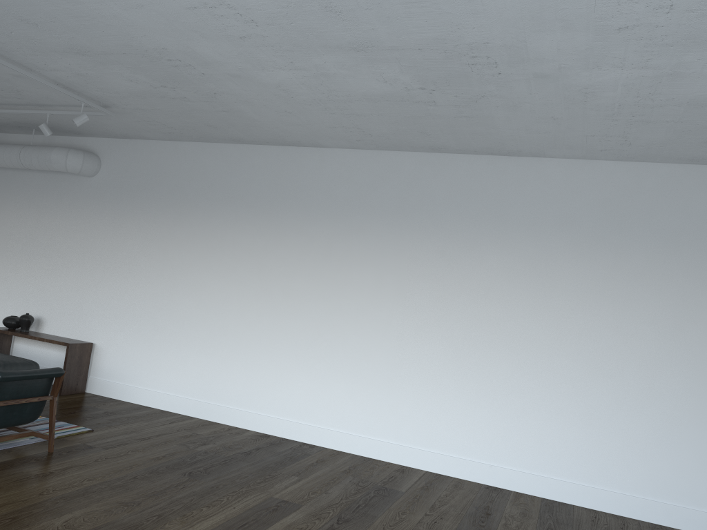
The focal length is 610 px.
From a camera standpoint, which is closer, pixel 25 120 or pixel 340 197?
pixel 340 197

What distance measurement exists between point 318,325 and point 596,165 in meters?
3.24

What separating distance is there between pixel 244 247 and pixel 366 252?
1499mm

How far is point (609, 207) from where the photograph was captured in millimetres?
5774

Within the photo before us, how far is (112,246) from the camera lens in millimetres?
7701

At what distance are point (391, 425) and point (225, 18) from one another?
4.17 meters

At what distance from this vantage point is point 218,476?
5009 millimetres

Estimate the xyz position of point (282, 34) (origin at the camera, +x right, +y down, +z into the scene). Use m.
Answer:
(-0.47, -1.50, 3.99)

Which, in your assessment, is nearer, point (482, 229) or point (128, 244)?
point (482, 229)

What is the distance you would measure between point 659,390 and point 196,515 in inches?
160

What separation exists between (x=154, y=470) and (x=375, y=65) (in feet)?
11.8

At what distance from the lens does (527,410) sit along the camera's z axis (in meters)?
5.83

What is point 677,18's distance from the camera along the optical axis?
123 inches

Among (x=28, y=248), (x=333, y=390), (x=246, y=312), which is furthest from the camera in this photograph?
(x=28, y=248)

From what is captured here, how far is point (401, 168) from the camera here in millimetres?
6512

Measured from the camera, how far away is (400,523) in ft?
14.8

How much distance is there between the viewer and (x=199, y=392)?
7060 mm

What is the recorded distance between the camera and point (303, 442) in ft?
21.5

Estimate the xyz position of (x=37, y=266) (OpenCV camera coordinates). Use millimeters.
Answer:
(-4173, 23, 8089)

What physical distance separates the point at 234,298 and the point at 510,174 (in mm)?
3337

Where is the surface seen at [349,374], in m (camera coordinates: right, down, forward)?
(-0.05, 1.16, 6.48)

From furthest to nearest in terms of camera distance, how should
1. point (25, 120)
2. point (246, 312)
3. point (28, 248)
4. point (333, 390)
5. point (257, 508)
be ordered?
point (28, 248) → point (25, 120) → point (246, 312) → point (333, 390) → point (257, 508)

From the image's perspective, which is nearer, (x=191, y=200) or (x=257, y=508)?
(x=257, y=508)
